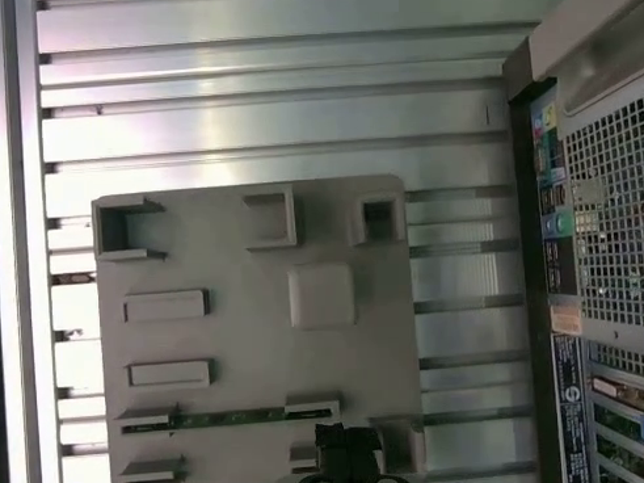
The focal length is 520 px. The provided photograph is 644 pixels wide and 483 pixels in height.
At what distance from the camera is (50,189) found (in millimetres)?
365

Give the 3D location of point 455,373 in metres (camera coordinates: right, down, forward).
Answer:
(0.095, 0.094, 0.368)

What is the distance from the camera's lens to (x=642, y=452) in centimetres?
28.4

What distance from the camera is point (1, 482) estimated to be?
1.117m

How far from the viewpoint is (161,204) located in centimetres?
36.0

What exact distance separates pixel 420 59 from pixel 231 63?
0.449 ft

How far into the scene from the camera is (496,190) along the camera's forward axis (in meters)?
0.377

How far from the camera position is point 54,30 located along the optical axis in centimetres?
37.1

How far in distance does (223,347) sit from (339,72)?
0.211 meters

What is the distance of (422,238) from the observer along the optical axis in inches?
14.68

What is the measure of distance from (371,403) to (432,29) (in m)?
0.272

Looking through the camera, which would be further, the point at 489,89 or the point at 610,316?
the point at 489,89

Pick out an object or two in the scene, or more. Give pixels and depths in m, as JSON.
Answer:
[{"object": "ribbed aluminium table", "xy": [264, 58], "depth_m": 0.376}, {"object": "computer case", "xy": [628, 229], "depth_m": 0.265}, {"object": "grey fixture plate", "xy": [249, 361], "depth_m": 0.355}]

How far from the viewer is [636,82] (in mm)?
250

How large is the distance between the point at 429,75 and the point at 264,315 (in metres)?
0.209

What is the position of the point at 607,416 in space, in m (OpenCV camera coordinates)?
(0.180, 0.111, 0.326)

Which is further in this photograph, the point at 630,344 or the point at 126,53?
the point at 126,53

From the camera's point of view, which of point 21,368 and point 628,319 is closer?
point 628,319
